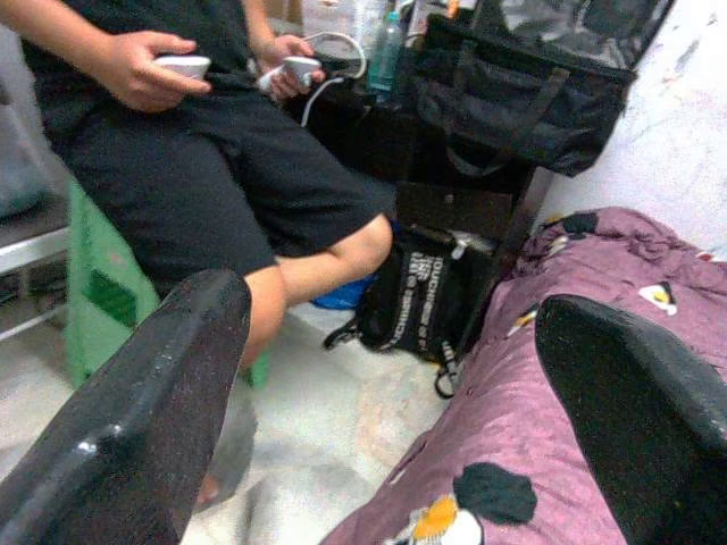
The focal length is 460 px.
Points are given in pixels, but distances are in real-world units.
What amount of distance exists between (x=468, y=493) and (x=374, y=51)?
1069 millimetres

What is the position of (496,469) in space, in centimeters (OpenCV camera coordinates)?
(15.9, 24.2, 55.5)

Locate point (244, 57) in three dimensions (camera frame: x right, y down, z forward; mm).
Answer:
(-203, -358, 765)

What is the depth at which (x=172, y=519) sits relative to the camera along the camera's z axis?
0.068m

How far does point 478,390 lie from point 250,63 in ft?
2.306

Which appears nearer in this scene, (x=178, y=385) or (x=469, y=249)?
(x=178, y=385)

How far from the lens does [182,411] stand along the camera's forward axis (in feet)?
0.219

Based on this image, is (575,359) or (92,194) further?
(92,194)

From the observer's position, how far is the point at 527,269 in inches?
46.05

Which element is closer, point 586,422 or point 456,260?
point 586,422

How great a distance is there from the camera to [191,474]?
0.240 ft

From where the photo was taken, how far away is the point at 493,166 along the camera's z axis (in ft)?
3.252

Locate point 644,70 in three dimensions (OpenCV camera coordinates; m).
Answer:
(0.702, -0.504, 1.147)

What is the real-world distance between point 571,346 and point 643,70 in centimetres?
135.0

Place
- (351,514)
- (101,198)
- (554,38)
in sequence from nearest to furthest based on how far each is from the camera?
(101,198) → (351,514) → (554,38)

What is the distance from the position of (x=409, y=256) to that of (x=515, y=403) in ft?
1.893

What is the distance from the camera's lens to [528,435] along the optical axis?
0.611 m

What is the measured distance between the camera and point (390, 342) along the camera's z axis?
4.153 feet

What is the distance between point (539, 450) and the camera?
0.591 m

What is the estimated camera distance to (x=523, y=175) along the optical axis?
103.2cm

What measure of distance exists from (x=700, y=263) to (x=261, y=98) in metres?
1.127

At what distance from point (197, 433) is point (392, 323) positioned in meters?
1.188

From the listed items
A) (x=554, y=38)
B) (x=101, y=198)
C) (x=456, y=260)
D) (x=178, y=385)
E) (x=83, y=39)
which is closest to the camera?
(x=178, y=385)
